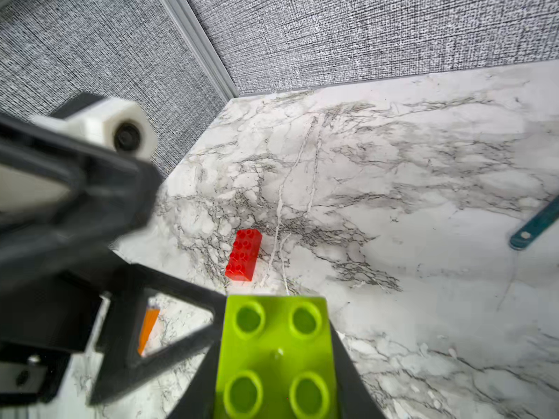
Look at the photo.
Query: Identify the one closer to the camera: the surface at (x=538, y=19) or the surface at (x=410, y=361). Return JSON.
Result: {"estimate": "surface at (x=410, y=361)"}
Query: From the camera's viewpoint, is the surface at (x=470, y=273) closer in than the surface at (x=327, y=242)? Return JSON.
Result: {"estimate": true}
Query: How far off is the surface at (x=539, y=280) from whoever took this picture in inches? Return JSON.
Result: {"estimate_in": 7.6}
Query: Is the surface at (x=84, y=39) further back in the scene than the surface at (x=453, y=149)? Return JSON.
Result: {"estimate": true}
Query: Using depth, how far is the surface at (x=470, y=273) from the surface at (x=410, y=361) in inches? Return JSON.
Result: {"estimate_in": 3.5}
Query: Measure how far the surface at (x=327, y=242) and the surface at (x=538, y=19) are from each other. Use inches. Return JSON.
Result: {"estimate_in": 13.8}
Query: What's the length of the vector from the surface at (x=84, y=39) to the surface at (x=539, y=280) in inches? Return JSON.
Result: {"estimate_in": 30.1}
